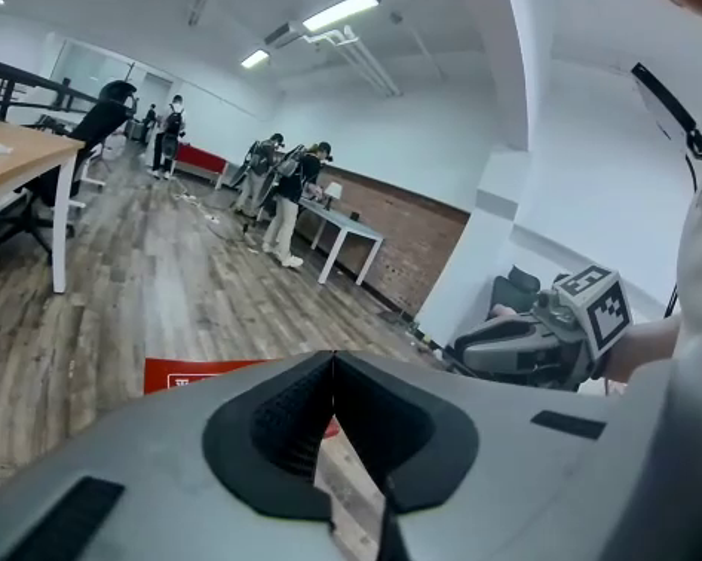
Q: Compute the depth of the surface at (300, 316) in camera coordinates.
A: Somewhere near 1.76 metres.
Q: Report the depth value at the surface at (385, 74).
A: The surface at (385, 74) sits about 2.31 metres away.
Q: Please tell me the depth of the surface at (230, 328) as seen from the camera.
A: 1.24 metres.
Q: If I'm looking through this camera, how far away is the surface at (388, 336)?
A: That's 2.17 metres.
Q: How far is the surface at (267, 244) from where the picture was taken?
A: Estimated at 2.62 metres.
